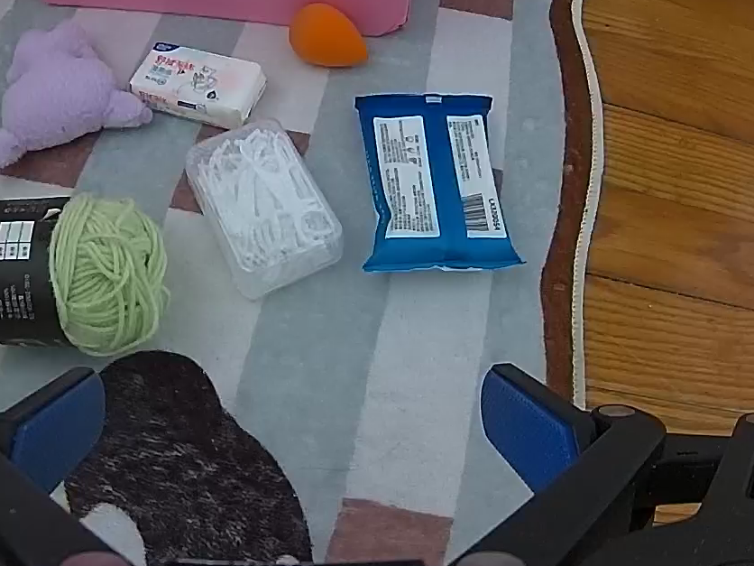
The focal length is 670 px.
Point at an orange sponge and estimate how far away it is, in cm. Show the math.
Position in the image: (327, 35)
Edge pixels: (288, 35), (363, 35)
Span in the image = 363 − 288 = 75 px
Actual span ≈ 4.8 cm
Distance = focal length × actual span ÷ span in the image = 670 × 4.8 ÷ 75 = 42.9 cm
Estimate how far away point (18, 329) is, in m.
0.30
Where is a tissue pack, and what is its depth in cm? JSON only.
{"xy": [197, 85], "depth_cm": 40.5}
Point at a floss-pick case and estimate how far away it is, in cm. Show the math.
Position in the image: (265, 204)
Edge pixels: (213, 229), (315, 182)
Span in the image = √((315 − 213)² + (229 − 182)²) = 112 px
Actual span ≈ 6.0 cm
Distance = focal length × actual span ÷ span in the image = 670 × 6.0 ÷ 112 = 35.9 cm
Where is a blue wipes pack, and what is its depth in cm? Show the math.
Position in the image: (436, 181)
Edge pixels: (370, 185), (497, 179)
Span in the image = √((497 − 370)² + (185 − 179)²) = 127 px
Actual span ≈ 7.2 cm
Distance = focal length × actual span ÷ span in the image = 670 × 7.2 ÷ 127 = 38.0 cm
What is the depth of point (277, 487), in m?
0.31
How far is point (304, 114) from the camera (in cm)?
41.8
